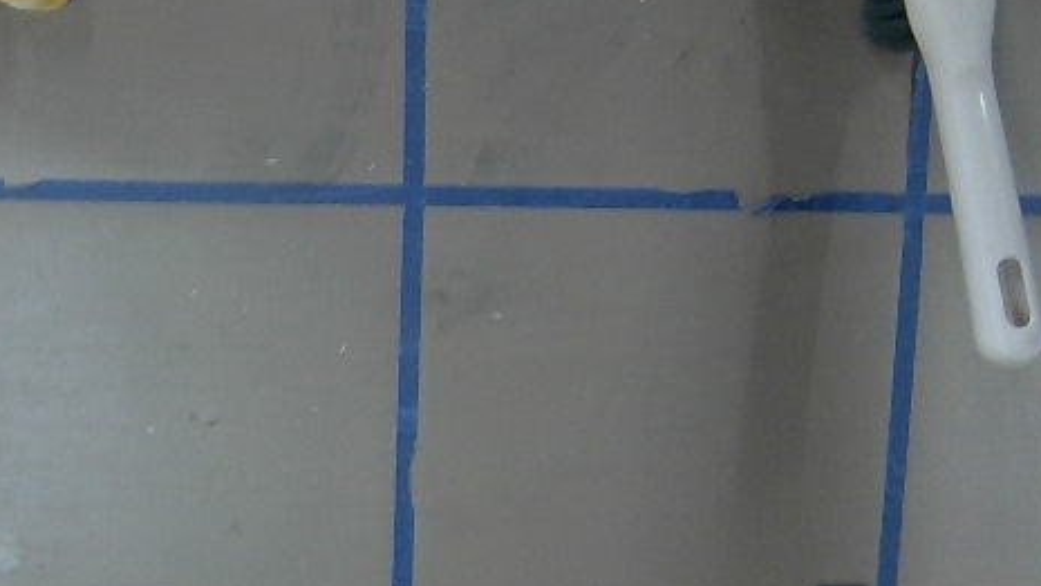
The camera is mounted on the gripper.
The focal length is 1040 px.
How long would the brush handle at pixel 997,262 be if I held it up to a ruler in inches? Tell me briefly. -> Maybe 4.8 inches.
